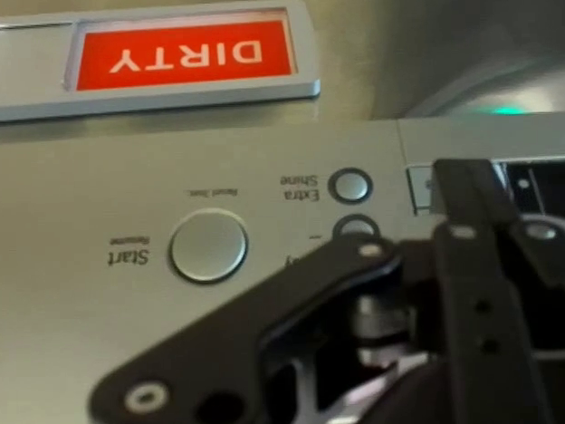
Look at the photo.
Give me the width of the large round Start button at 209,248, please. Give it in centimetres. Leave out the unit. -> 2.1
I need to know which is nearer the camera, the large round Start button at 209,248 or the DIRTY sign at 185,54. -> large round Start button
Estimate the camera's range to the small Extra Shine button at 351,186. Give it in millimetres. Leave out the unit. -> 193
